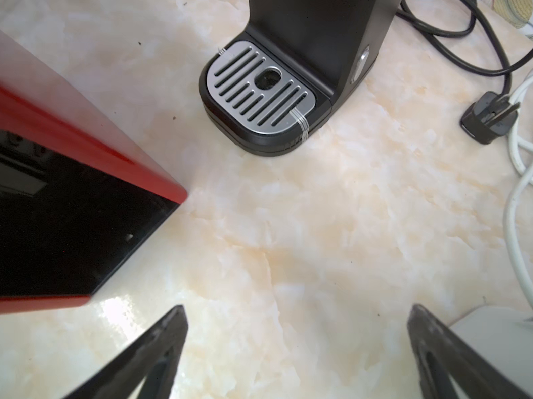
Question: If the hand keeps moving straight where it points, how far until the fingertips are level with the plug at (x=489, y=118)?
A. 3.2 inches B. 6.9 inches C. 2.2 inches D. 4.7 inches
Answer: B

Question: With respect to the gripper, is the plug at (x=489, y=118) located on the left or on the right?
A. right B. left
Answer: A

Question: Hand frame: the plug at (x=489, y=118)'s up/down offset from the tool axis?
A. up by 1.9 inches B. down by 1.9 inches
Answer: A

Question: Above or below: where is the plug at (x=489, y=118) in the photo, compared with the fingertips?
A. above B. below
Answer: A

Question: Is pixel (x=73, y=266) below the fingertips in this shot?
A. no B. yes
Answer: A

